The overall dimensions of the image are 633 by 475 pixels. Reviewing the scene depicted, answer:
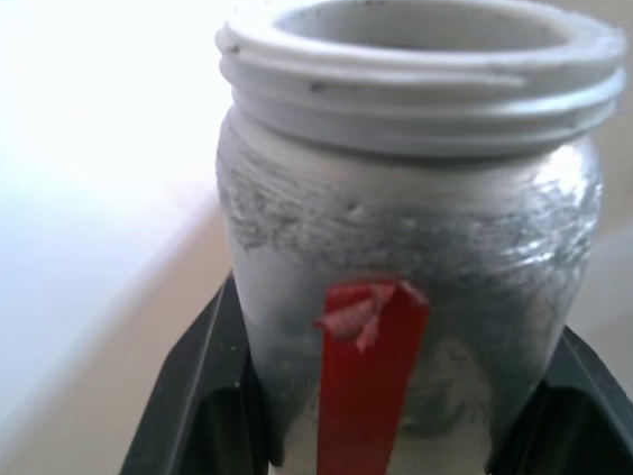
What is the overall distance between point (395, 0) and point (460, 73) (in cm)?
2.1

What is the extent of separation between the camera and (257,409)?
0.211ft

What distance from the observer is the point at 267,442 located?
0.223 feet

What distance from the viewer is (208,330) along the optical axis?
68 mm

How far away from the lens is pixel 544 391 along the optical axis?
0.060 m

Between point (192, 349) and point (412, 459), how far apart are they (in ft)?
0.114

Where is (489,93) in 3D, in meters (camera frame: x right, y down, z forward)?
(0.019, -0.016, 0.049)

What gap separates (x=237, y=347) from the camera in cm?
6.4

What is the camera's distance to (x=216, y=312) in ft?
0.232

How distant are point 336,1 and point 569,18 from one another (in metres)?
0.031

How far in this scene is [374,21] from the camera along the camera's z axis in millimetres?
63

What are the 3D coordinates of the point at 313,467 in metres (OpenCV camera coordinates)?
(0.000, 0.034, 0.064)

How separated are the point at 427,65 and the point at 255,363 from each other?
4.5 centimetres

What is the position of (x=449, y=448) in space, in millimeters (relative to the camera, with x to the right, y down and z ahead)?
(18, 29, 60)

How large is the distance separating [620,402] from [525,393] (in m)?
0.013

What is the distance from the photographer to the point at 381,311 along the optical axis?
5.6 centimetres

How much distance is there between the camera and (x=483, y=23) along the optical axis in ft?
0.199

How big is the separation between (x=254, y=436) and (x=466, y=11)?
0.221 feet
